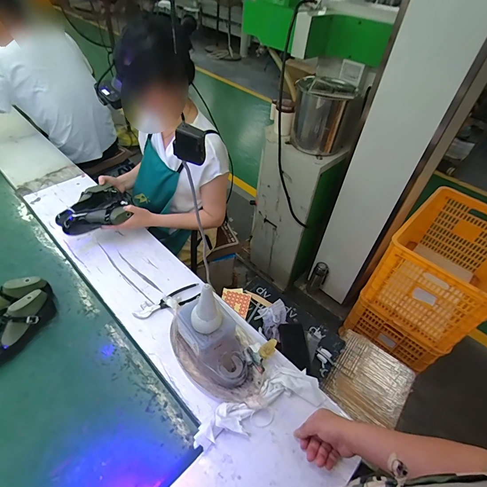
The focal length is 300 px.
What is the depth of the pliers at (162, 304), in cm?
85.1
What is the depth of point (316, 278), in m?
1.65
